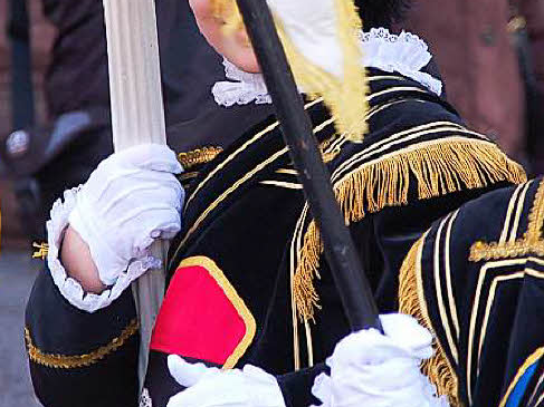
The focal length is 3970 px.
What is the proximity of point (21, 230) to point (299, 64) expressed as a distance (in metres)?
7.11

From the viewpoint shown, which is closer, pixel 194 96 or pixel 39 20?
pixel 194 96

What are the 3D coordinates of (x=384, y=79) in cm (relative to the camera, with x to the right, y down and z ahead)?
(14, -15, 493)

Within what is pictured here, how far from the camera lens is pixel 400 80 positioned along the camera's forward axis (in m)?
4.96

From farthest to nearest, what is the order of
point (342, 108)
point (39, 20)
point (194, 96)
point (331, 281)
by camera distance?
point (39, 20) > point (194, 96) > point (331, 281) > point (342, 108)

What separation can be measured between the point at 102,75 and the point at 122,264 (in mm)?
3050

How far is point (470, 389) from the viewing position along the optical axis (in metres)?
4.28

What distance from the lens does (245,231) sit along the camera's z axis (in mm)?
4900

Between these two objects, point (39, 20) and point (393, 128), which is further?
point (39, 20)

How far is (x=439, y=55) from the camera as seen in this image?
26.8ft

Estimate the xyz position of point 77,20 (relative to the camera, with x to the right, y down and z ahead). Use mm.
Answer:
(-394, -372, 8046)

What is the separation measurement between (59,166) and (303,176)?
382cm

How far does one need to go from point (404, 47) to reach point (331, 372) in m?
0.95

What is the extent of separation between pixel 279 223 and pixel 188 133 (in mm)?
504

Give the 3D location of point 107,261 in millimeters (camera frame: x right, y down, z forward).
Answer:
(-202, 71, 4881)

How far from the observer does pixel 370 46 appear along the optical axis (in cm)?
501

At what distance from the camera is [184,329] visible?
4879mm

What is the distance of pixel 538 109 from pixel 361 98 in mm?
4638

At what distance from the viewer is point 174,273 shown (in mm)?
4963

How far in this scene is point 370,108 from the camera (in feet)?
15.9

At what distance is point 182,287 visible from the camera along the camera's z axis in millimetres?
4917

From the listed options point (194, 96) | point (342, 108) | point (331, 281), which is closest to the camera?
point (342, 108)

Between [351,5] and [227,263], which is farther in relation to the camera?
[227,263]
